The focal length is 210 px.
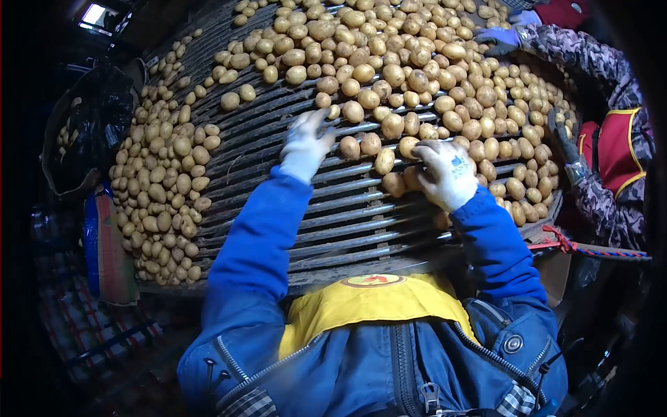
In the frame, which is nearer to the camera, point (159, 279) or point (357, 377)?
point (357, 377)

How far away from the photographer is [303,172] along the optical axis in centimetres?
34.7

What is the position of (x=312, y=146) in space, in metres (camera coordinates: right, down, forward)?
(-0.040, -0.105, 0.346)

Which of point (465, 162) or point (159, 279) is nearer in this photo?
point (465, 162)

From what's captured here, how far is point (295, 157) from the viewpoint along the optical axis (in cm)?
34.7

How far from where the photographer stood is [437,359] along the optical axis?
122mm

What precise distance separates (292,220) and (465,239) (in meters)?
0.278

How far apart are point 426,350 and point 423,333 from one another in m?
0.018

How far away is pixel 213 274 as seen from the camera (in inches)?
11.03

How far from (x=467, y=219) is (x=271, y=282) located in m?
0.309

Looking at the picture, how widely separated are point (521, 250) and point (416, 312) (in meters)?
0.229

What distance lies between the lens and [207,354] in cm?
13.8

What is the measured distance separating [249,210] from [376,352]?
266 millimetres

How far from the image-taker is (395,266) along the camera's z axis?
1.396 ft

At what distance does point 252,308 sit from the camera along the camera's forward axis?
0.230 meters

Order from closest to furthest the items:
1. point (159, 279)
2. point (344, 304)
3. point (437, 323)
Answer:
1. point (437, 323)
2. point (344, 304)
3. point (159, 279)

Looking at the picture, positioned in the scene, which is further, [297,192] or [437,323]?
[297,192]

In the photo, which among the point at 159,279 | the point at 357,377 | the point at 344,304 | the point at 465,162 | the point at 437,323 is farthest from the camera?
the point at 159,279

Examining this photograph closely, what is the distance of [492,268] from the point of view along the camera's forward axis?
0.804ft

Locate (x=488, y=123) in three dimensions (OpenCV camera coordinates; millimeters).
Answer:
(353, -199, 373)

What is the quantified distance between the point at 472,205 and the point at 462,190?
29 millimetres

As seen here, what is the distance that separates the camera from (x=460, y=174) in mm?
277

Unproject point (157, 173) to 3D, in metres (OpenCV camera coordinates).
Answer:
(-0.532, -0.105, 0.465)
